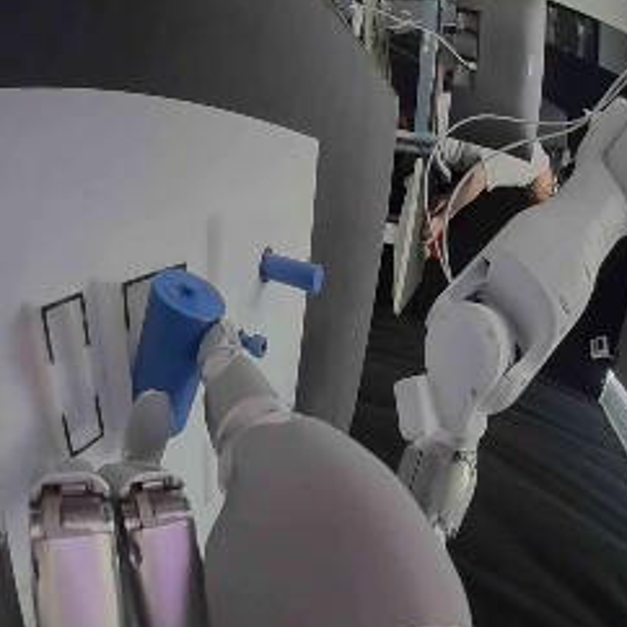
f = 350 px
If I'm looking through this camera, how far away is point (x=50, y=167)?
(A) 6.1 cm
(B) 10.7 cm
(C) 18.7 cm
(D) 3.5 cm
B
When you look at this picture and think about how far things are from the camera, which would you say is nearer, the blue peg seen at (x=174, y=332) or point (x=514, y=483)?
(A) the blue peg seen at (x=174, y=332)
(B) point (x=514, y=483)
A
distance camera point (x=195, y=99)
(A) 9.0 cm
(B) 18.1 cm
B
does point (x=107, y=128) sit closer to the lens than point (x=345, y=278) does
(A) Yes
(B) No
A
